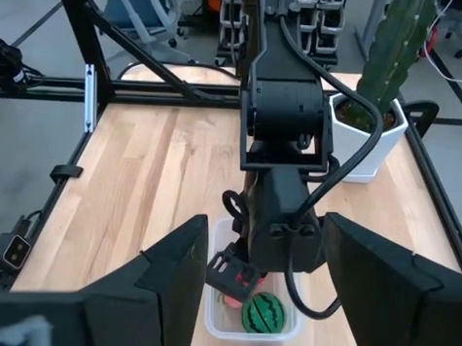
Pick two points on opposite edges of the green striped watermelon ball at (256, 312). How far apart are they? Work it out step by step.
Actual size ≈ 5.7 cm
Edges: (241, 312), (284, 312)
Size in the image = 284 − 241 = 43 px
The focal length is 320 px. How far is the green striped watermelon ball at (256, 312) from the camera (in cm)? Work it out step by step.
Depth = focal length × actual size / size in the image = 320 × 5.7 / 43 = 42.4 cm
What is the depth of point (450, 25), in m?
2.780
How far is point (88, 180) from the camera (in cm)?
62.9
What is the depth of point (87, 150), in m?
0.684
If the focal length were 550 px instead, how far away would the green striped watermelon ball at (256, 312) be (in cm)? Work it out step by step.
Depth = focal length × actual size / size in the image = 550 × 5.7 / 43 = 72.9 cm
